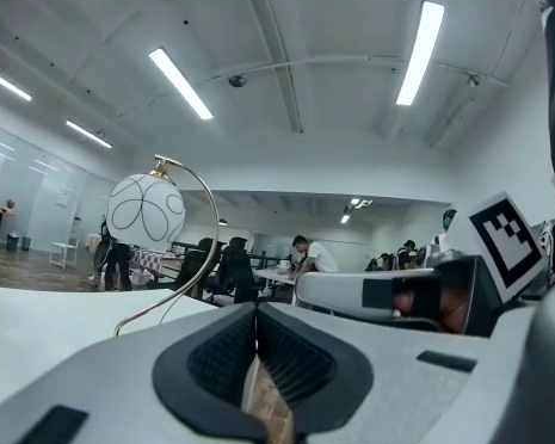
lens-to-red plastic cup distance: Not in the image
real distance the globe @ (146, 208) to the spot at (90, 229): 5.40 meters
